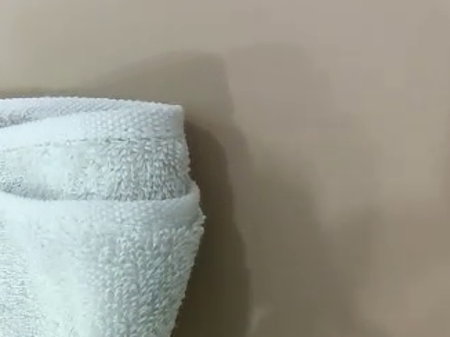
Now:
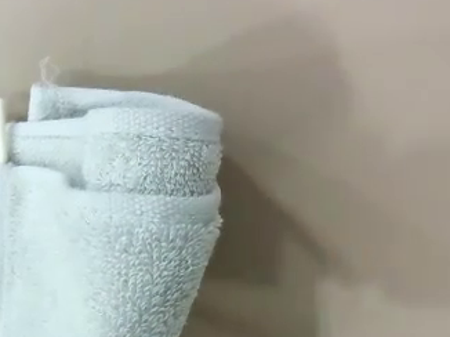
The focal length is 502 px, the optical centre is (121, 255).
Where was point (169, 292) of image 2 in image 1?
moved
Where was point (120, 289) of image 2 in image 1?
moved
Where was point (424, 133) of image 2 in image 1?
out of view
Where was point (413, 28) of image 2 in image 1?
out of view
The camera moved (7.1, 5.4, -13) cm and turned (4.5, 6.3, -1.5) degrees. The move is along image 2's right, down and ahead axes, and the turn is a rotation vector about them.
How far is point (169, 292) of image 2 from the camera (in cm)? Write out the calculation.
Match in image 1: it moved, so can't triangulate
Depth ≈ 14.8 cm
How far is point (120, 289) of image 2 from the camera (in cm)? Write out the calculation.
Match in image 1: it moved, so can't triangulate
Depth ≈ 14.8 cm
